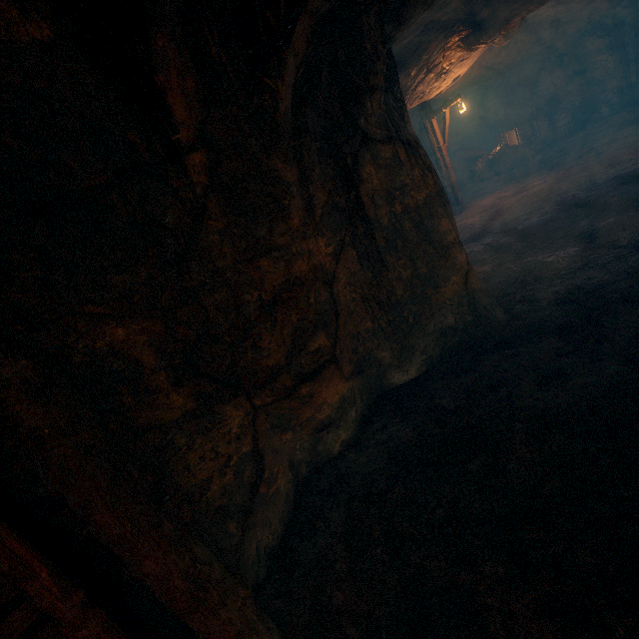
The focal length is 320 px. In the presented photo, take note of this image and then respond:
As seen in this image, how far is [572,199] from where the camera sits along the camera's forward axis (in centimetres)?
848

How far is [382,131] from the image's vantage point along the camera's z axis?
4.33 metres

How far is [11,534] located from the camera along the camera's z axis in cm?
162

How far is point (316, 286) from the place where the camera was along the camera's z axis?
3580 mm

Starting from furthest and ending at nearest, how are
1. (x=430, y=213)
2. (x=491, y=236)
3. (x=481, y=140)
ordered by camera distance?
(x=481, y=140)
(x=491, y=236)
(x=430, y=213)

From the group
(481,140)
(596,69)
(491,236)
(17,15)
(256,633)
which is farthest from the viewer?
(481,140)

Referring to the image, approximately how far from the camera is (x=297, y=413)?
3.90 m

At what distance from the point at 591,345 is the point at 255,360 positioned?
4.06 metres

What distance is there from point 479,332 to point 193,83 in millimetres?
4872

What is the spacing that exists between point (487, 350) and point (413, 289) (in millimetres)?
1410

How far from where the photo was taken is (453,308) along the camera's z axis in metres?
5.11

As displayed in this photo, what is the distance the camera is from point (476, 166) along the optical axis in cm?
1977

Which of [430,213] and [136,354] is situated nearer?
[136,354]

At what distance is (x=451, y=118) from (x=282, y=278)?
23.0 m

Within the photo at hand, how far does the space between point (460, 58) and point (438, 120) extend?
11.1 meters

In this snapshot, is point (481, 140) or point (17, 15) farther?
point (481, 140)

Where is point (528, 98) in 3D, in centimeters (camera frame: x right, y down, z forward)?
(1347, -1424, 2058)

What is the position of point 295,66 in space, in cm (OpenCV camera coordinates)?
(-23, -240, 303)

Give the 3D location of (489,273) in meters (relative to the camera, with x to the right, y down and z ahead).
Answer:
(3.72, -1.02, 6.99)

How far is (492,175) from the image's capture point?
61.8 feet

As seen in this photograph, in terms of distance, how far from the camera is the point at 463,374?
179 inches

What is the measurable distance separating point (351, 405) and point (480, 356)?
6.72ft

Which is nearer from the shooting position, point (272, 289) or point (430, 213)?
point (272, 289)
